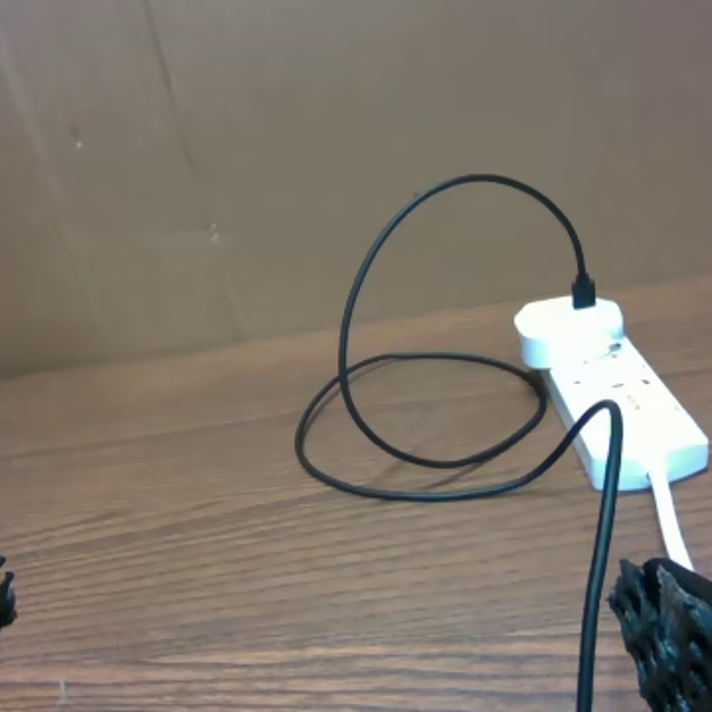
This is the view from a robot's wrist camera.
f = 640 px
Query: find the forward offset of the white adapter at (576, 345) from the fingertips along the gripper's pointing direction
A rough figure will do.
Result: 0.32 meters
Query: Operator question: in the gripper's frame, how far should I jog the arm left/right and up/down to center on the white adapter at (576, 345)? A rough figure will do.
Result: right: 0.17 meters and down: 0.10 meters
